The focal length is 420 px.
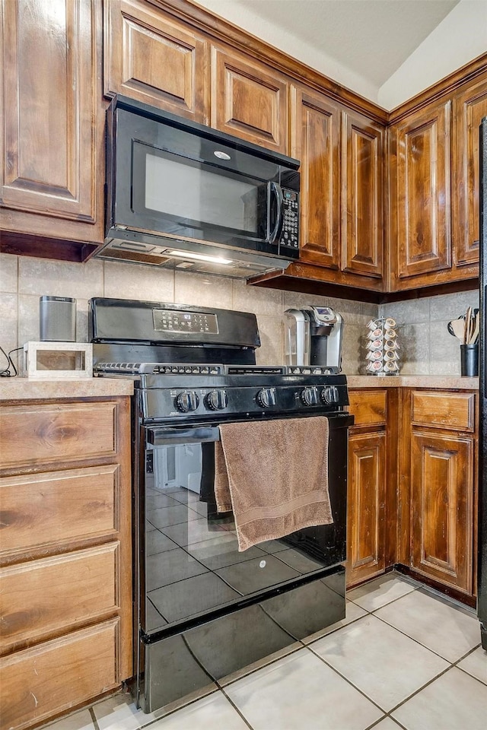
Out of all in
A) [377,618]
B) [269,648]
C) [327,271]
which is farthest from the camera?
[327,271]

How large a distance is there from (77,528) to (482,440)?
1346mm

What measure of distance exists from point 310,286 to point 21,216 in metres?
1.39

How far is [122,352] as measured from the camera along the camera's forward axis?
5.38 ft

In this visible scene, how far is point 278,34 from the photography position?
2100 mm

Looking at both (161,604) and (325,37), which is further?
(325,37)

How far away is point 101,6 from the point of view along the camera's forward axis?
1444 millimetres

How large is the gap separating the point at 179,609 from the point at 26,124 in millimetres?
1567

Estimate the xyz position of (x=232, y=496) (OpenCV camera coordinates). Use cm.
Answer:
(-3, 39, 124)

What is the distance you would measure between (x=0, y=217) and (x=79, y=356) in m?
0.51

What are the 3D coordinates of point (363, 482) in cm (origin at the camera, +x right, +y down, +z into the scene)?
(52, 51, 183)

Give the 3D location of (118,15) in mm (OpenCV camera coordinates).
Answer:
(-438, -1223, 1462)

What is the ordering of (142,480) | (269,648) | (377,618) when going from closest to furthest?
(142,480), (269,648), (377,618)

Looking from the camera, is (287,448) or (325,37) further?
(325,37)

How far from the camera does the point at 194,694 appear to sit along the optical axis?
1257 millimetres

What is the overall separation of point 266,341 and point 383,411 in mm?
667

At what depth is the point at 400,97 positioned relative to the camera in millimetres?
2424

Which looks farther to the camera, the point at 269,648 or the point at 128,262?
the point at 128,262

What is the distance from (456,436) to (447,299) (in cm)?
88

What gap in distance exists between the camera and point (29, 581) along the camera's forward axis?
1063 mm

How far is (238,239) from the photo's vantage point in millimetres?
1676

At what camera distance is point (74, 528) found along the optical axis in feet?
3.69

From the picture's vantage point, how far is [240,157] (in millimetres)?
1665
